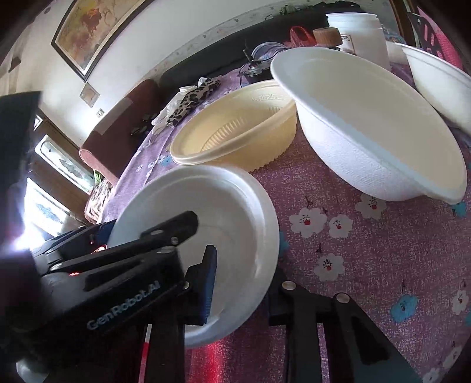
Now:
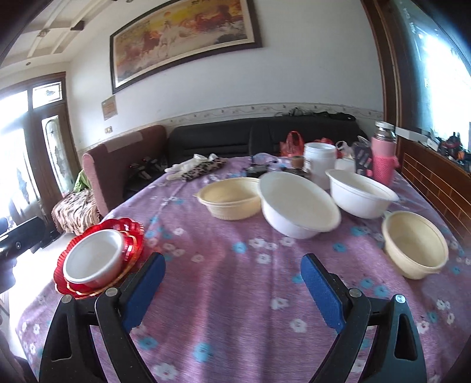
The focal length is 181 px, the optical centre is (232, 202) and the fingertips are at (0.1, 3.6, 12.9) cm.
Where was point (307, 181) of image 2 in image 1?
[368, 62]
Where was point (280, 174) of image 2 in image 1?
[313, 52]
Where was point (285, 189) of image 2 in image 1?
[335, 81]
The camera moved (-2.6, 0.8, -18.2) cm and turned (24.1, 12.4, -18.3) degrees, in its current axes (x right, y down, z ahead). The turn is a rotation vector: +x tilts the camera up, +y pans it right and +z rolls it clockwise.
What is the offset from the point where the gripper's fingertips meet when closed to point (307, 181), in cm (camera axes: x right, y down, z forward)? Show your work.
Same point in image 1: (368, 62)
Lens distortion: too large to triangulate
Depth by eye ~ 33.1 cm
Right of the camera ~ 14.7 cm
Down from the camera ~ -4.2 cm
From the fingertips = (right, down, depth) - fingertips = (14.7, -4.2, 33.1) - (0.1, 3.6, 12.9) = (14.6, -7.8, 20.2) cm
If I closed now, would that point be between the fingertips? no
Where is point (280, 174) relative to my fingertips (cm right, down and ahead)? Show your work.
Same point in image 1: (313, 52)
Lens distortion: too large to triangulate
Depth by eye ~ 33.1 cm
Right of the camera ~ 9.1 cm
Down from the camera ~ -5.4 cm
From the fingertips = (right, down, depth) - fingertips = (9.1, -5.4, 33.1) - (0.1, 3.6, 12.9) = (9.0, -9.0, 20.2) cm
If I closed now, would that point be between the fingertips? no
